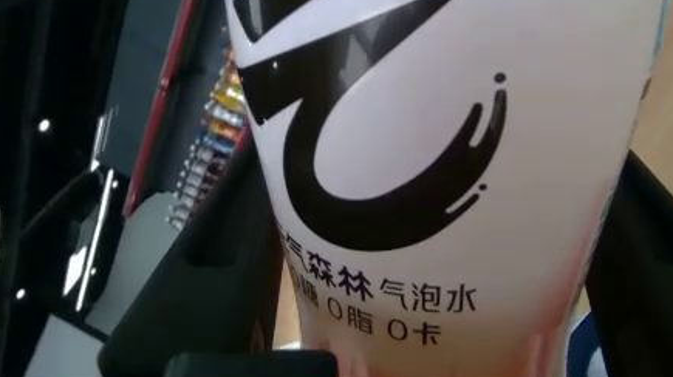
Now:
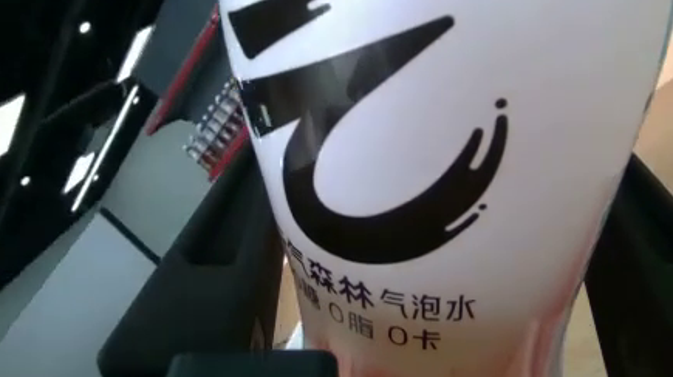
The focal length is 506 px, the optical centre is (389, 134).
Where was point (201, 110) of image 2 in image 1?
[175, 178]
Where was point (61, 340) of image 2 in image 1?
out of view
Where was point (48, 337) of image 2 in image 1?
out of view
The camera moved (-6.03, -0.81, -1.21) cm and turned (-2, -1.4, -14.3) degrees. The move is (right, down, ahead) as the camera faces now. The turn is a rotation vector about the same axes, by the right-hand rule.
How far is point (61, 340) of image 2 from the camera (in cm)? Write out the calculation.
In image 1: out of view, so can't triangulate
Depth ≈ 77.3 cm
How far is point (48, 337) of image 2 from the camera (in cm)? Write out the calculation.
In image 1: out of view, so can't triangulate
Depth ≈ 77.5 cm
